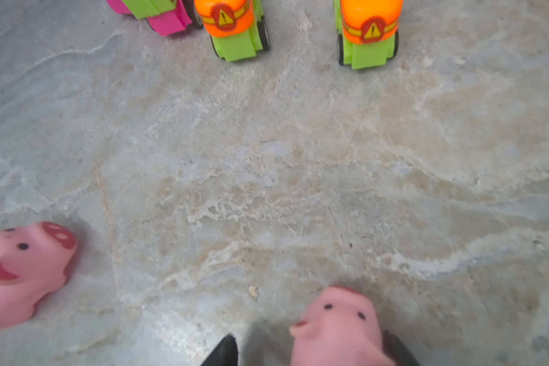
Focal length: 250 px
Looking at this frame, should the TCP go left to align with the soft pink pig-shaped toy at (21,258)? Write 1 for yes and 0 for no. 1
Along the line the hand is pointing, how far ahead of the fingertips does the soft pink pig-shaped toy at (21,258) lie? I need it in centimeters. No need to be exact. 2 centimeters
